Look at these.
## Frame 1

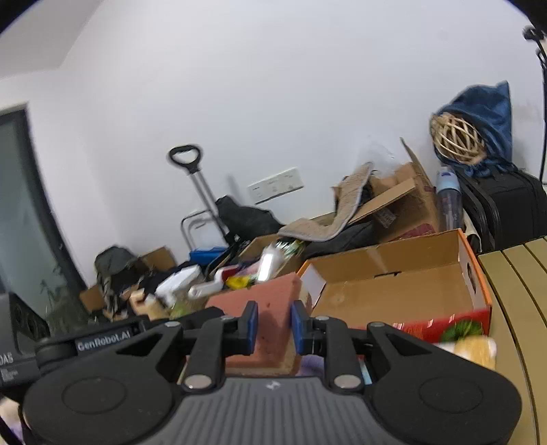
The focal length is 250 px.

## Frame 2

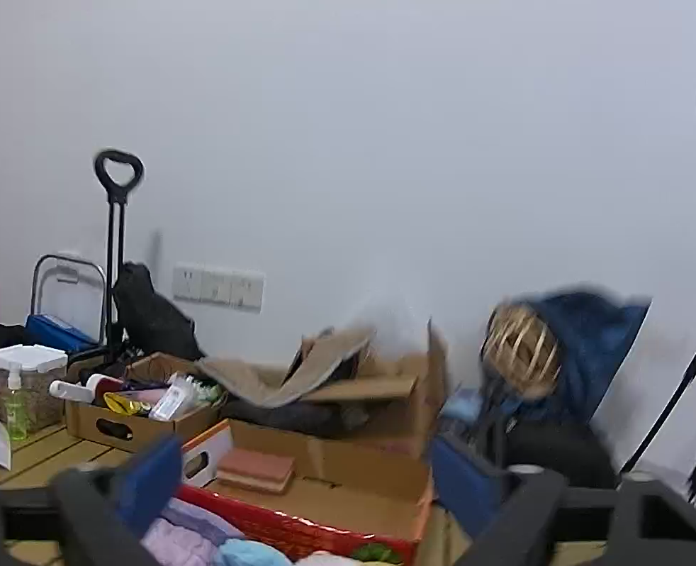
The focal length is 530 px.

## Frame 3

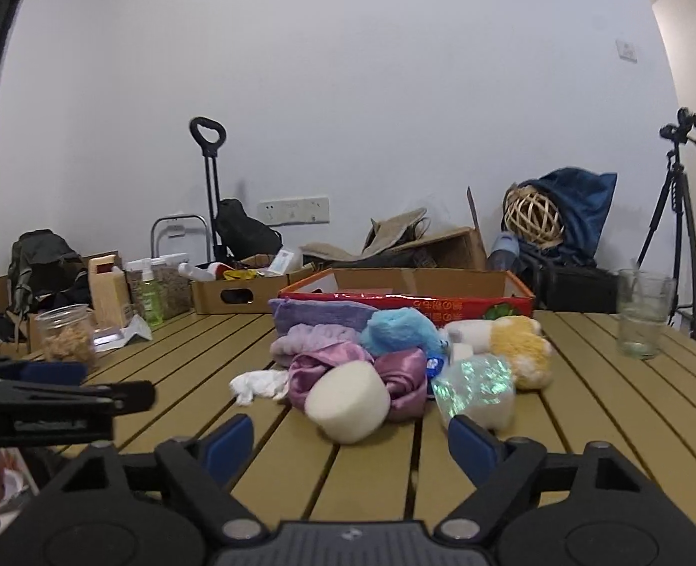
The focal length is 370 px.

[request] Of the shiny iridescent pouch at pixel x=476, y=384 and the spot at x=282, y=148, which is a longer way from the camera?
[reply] the spot at x=282, y=148
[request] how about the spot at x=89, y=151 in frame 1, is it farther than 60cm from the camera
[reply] yes
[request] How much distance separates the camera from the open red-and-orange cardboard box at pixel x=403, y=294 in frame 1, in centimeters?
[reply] approx. 40.6cm
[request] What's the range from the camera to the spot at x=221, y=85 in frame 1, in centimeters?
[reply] approx. 97.9cm
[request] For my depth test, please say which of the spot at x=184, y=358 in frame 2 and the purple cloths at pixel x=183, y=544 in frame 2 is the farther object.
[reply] the spot at x=184, y=358 in frame 2
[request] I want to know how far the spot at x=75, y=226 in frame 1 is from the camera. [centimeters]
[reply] approx. 147.1cm
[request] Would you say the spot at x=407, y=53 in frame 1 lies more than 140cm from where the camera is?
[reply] no
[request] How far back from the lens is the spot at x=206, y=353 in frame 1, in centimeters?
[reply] approx. 7.1cm
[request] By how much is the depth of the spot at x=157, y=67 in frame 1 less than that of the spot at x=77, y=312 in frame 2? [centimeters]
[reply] 41.6cm
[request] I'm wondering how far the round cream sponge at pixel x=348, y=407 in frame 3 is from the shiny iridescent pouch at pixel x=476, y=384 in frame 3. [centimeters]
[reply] approx. 9.6cm
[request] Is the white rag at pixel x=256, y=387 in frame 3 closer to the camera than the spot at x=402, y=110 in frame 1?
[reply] yes
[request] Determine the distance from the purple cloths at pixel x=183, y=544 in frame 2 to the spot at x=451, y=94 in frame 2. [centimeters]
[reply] approx. 114.9cm
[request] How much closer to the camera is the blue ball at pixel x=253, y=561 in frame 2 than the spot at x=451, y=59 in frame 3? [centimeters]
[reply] 63.6cm
